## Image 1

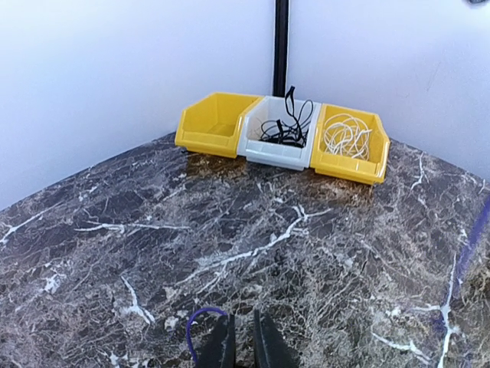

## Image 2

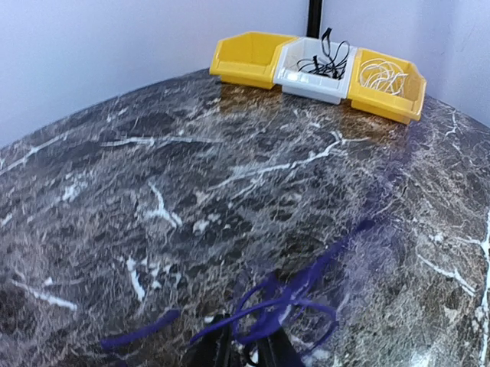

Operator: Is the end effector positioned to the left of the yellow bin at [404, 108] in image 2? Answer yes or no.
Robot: Yes.
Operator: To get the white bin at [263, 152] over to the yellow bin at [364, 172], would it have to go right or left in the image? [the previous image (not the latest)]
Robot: Right.
